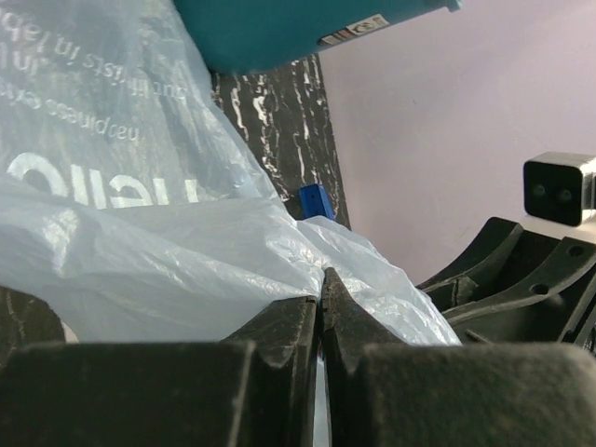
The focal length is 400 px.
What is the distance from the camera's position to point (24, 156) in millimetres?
233

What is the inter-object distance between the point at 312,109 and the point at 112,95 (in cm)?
45.5

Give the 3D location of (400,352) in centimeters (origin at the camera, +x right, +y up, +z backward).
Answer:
(0.9, -1.1, -3.3)

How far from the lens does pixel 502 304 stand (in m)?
0.20

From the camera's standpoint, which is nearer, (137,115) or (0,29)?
(0,29)

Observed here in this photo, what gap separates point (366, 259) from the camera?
0.16 meters

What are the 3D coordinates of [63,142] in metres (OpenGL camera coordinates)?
(-0.144, 0.050, -0.256)

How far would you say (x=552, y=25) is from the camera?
60.1cm

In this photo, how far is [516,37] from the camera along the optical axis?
0.63m

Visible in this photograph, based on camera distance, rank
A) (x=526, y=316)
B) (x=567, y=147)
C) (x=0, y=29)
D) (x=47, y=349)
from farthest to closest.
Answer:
(x=567, y=147) > (x=0, y=29) > (x=526, y=316) > (x=47, y=349)

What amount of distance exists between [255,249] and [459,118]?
0.63m

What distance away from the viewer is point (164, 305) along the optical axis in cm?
13.8

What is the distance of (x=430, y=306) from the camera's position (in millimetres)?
152

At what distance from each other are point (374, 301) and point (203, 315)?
58mm

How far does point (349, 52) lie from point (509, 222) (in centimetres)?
61.8

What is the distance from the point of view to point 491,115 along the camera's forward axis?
646 mm

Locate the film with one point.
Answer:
(123, 233)

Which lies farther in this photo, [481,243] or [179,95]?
[179,95]
